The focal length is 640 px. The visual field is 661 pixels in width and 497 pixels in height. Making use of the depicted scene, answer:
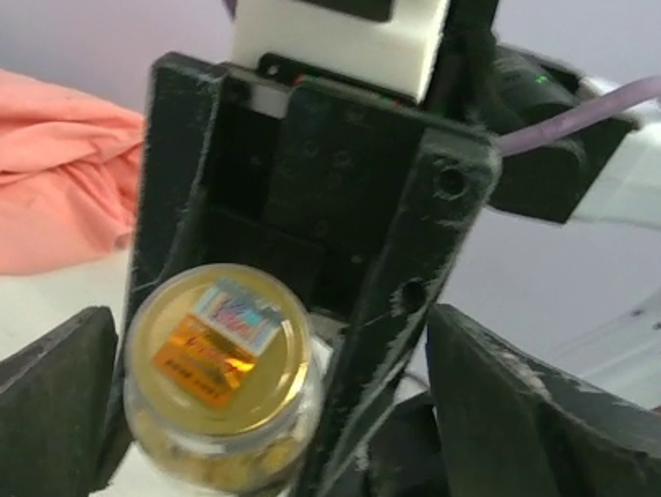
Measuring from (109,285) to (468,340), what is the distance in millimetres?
499

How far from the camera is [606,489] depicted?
0.071 metres

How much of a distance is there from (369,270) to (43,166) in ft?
1.477

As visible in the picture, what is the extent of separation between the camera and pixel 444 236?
170 millimetres

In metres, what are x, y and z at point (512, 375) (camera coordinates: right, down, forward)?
(0.028, 0.020, 0.101)

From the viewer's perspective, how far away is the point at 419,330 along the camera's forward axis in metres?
0.177

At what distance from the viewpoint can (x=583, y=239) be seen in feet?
2.298

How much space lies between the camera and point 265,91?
0.594 ft

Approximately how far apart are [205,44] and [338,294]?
1.790 ft

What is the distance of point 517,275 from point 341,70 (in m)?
0.585

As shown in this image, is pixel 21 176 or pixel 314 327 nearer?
pixel 314 327

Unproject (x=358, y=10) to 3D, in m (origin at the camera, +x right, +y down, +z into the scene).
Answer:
(0.007, -0.064, 0.171)

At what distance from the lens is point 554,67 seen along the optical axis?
30.3 cm

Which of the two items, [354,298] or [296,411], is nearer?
[296,411]

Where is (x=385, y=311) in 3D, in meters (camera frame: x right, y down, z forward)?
(0.015, 0.017, 0.174)

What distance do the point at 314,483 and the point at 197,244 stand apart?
0.076 metres

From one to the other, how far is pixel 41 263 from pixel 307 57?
41.3cm

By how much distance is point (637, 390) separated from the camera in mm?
418

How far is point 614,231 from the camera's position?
692mm

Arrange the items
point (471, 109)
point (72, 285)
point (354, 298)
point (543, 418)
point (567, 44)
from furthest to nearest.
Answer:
point (567, 44) → point (72, 285) → point (471, 109) → point (354, 298) → point (543, 418)

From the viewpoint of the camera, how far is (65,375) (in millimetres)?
109

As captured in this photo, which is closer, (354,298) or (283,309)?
(283,309)

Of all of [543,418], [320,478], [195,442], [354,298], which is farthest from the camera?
[354,298]
